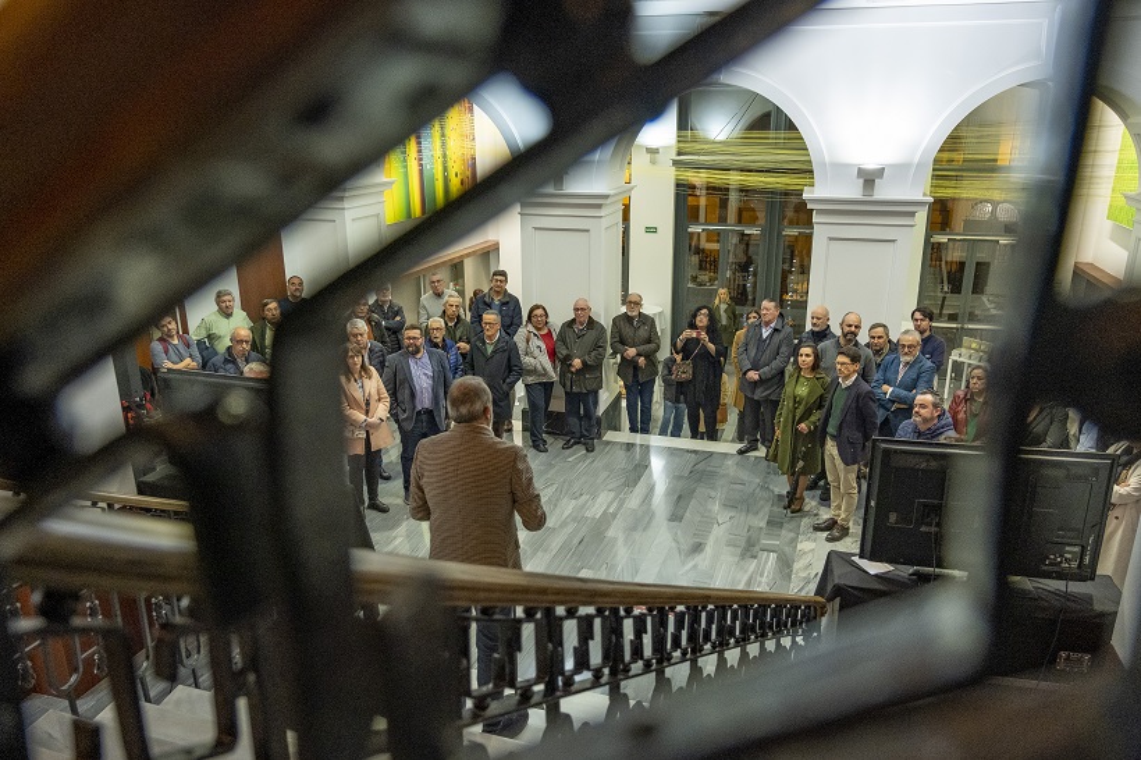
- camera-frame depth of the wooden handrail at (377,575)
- 10.9 feet
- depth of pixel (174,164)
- 9.4 feet
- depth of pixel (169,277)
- 9.7 feet
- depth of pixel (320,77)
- 9.3 feet
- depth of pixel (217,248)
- 9.7 feet
